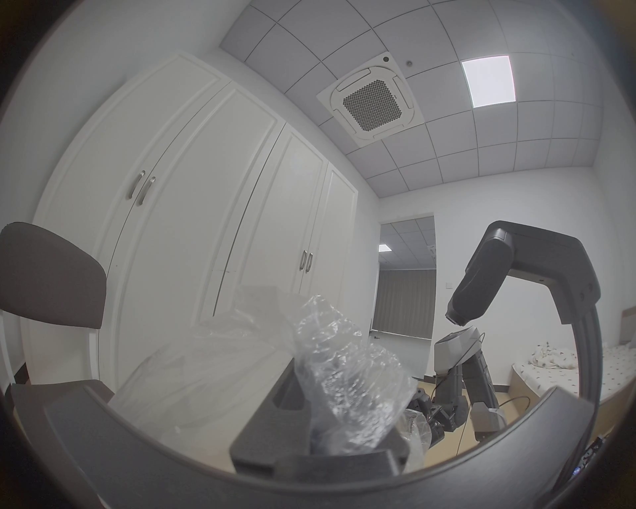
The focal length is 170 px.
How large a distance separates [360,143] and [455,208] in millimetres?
1674

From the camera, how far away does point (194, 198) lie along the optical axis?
538 millimetres

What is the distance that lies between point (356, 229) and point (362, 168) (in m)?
1.050

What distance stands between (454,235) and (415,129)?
148.5 centimetres

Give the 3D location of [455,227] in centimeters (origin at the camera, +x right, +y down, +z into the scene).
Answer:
(195.0, -39.6, 201.5)

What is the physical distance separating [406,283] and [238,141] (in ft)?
22.904

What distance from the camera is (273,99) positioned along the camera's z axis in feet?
4.739

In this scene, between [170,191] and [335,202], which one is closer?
[170,191]

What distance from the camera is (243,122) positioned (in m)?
0.676

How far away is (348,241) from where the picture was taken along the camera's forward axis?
4.005 feet

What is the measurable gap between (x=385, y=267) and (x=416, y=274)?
134.5cm

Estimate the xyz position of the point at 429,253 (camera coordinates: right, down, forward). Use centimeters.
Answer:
(349.9, -5.5, 480.0)

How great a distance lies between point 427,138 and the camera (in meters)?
1.676

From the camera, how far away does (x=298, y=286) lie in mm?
881

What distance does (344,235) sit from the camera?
119.6 cm

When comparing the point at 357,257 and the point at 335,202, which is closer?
the point at 335,202

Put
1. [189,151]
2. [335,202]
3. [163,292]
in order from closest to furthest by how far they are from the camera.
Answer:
[163,292], [189,151], [335,202]

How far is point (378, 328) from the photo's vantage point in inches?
235.71

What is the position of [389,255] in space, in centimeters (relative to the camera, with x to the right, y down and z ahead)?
(251.0, 3.0, 578.2)

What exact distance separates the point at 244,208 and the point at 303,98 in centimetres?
189.1

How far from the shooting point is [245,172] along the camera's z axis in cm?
69.3

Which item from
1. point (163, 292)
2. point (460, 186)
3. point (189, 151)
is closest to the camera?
point (163, 292)

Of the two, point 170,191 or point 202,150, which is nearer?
point 170,191
